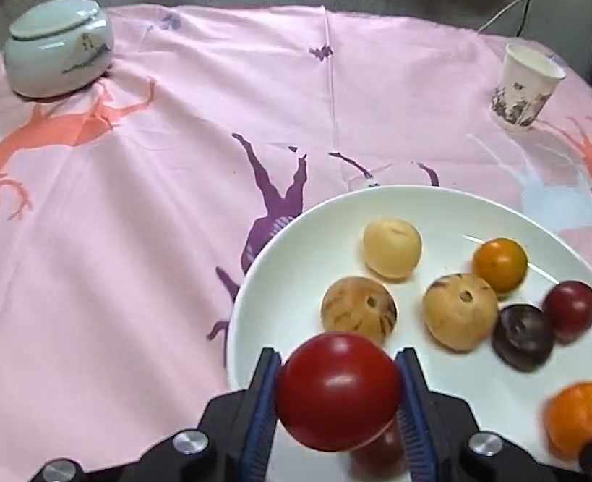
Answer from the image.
> How far apart, point to point, are the paper cup at x=526, y=85 and the red fruit at x=338, y=391?
(A) 203 centimetres (B) 42 centimetres (C) 19 centimetres (D) 93 centimetres
B
> Depth to point x=413, y=155, please.
(A) 19 centimetres (B) 39 centimetres (C) 10 centimetres (D) 5 centimetres
B
> Distance between the lidded white ceramic jar at x=58, y=48 and the white plate at x=308, y=250 please
(A) 18 centimetres (B) 35 centimetres
B
> How far does the camera sit from the red fruit at x=338, y=391?
(A) 10 centimetres (B) 16 centimetres (C) 7 centimetres
A
> At what distance from the camera does the lidded white ceramic jar at x=58, y=48 appear?
(A) 67 centimetres (B) 39 centimetres
B
> Of point x=198, y=53 and point x=330, y=0, which sits deeper in the scene?
(A) point x=198, y=53 (B) point x=330, y=0
B
